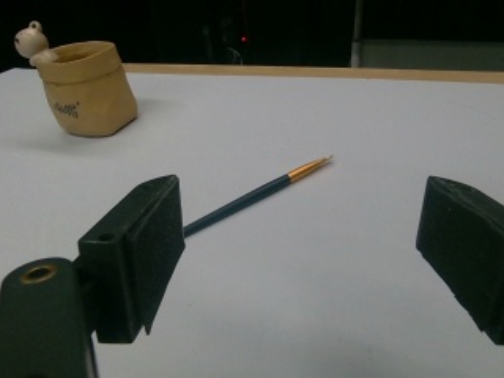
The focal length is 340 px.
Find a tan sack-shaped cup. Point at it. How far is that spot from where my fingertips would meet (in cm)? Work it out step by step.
Where the fingertips would meet: at (300, 208), depth ~ 11.2 cm
Tan sack-shaped cup: at (92, 101), depth ~ 32.2 cm
Ahead = object depth - fingertip depth = 32.2 - 11.2 = 21.0 cm
Right of the fingertips ~ -18.0 cm
Down from the fingertips ~ -8.9 cm
Distance = sqrt(ahead**2 + right**2 + down**2) = sqrt(21.0**2 + (-18.0)**2 + (-8.9)**2) = 29.1 cm
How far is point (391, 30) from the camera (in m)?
1.49
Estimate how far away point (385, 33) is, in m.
1.51
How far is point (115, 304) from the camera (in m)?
0.07
